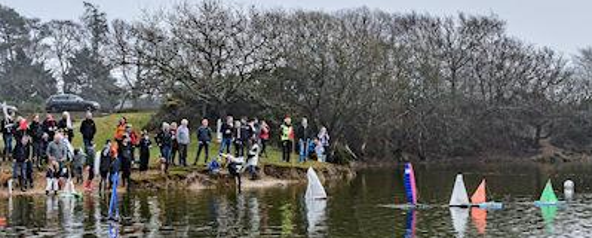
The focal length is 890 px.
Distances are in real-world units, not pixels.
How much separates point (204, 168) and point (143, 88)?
2097cm

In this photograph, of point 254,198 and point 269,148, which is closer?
point 254,198

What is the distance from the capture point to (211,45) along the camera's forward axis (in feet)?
197

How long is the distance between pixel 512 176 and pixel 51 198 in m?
33.9

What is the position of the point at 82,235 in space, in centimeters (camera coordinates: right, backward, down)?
(-519, -2151, 283)

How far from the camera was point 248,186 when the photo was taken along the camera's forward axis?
4197cm

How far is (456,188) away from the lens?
102 feet

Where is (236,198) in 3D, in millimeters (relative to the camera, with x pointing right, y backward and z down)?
(-2333, -34815, 3123)

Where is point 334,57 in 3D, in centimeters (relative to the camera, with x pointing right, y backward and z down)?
(288, -6631, -459)

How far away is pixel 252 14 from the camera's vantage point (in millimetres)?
65318

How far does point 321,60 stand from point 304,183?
2207cm

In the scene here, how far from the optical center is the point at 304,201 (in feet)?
109

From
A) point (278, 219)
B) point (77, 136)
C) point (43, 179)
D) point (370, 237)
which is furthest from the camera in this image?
point (77, 136)

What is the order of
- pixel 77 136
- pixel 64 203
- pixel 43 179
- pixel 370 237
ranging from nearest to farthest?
1. pixel 370 237
2. pixel 64 203
3. pixel 43 179
4. pixel 77 136

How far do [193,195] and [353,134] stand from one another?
4072 centimetres

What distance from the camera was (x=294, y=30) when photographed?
221ft

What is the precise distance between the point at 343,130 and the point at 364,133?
452cm

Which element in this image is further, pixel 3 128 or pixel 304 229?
pixel 3 128

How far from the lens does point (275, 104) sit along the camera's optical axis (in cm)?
6248

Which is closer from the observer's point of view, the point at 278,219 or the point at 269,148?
the point at 278,219

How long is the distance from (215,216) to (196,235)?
5.13m

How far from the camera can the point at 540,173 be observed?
63.2m

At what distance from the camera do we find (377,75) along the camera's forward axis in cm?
7047
